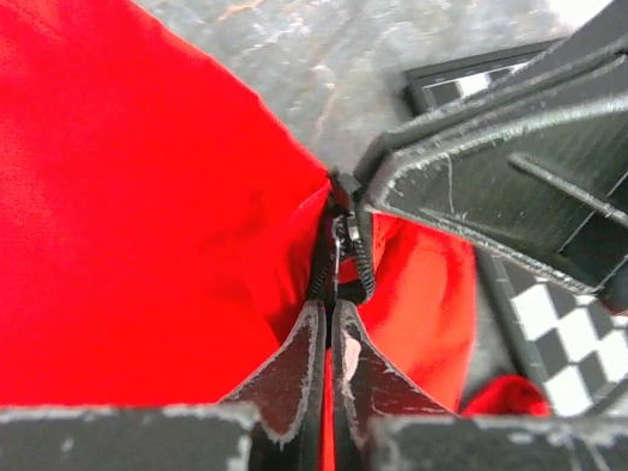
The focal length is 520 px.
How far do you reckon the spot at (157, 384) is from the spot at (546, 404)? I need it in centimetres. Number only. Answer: 28.2
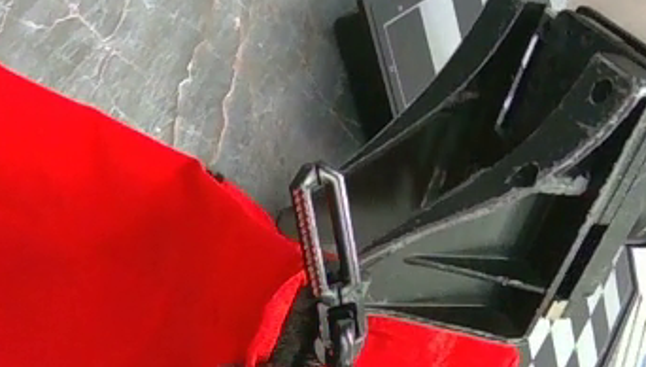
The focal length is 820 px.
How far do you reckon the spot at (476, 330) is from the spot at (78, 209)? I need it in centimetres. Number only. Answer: 13.7
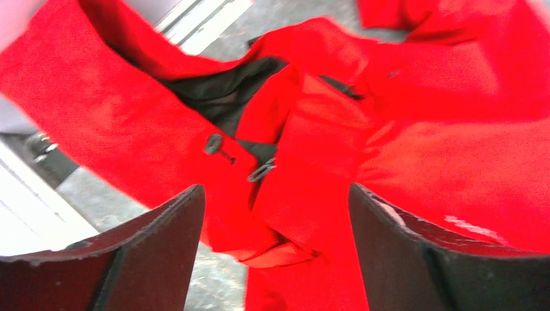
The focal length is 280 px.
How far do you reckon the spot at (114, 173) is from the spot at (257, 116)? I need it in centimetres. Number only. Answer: 15.0
